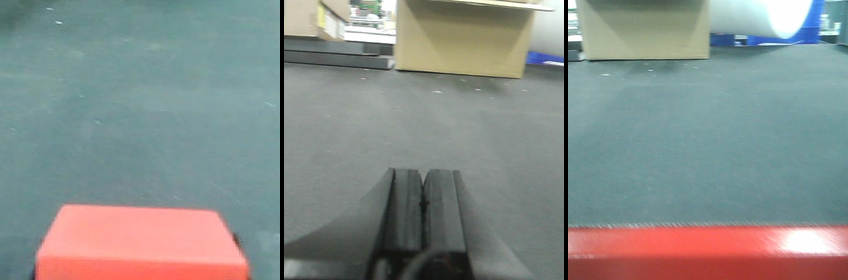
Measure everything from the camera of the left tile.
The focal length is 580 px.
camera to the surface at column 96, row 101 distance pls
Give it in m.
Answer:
0.743m
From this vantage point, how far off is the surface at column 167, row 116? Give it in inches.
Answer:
27.9in
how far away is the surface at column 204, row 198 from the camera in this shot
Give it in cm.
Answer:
57.1cm
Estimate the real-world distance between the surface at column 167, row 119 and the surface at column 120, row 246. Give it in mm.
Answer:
611mm
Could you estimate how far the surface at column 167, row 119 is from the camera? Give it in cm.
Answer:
70.2cm
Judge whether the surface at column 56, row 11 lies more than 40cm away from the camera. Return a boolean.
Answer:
true
